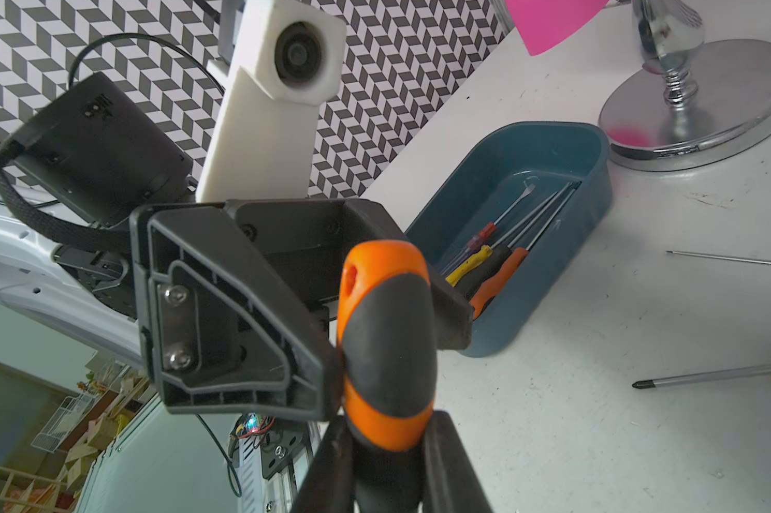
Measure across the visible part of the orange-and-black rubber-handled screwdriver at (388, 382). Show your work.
Physical size ≈ 2.0 cm
Opposite edges: (343, 384), (436, 380)
Size in the image = √((436 - 343)² + (384 - 380)²) = 93 px
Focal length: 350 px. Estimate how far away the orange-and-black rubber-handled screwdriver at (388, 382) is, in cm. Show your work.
Depth = focal length × physical size / size in the image = 350 × 2.0 / 93 = 7.5 cm
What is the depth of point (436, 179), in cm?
52.6
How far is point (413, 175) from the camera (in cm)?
57.9
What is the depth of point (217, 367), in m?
0.119
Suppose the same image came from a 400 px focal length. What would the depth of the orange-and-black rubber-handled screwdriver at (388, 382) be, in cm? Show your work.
Depth = focal length × physical size / size in the image = 400 × 2.0 / 93 = 8.6 cm
